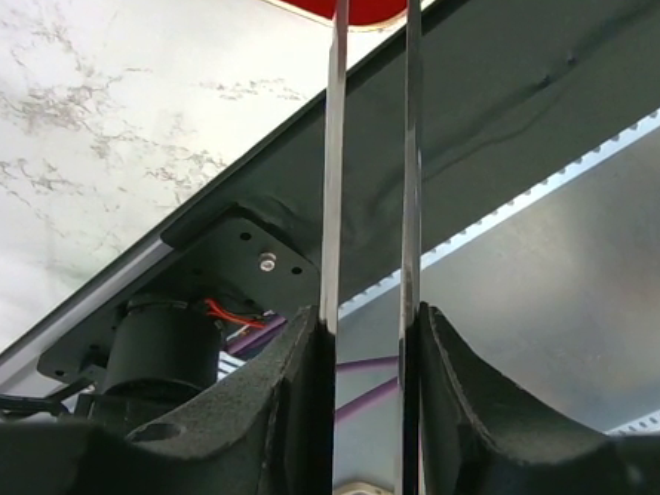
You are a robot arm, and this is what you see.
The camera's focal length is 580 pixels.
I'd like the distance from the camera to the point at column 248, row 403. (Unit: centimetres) 8.6 centimetres.
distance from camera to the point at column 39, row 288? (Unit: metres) 0.356 metres.
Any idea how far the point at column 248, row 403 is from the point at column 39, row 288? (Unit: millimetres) 314 millimetres.
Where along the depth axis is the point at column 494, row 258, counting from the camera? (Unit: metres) 0.361 metres.
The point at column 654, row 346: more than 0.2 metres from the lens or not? Yes.
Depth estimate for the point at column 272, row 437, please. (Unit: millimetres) 71 millimetres.
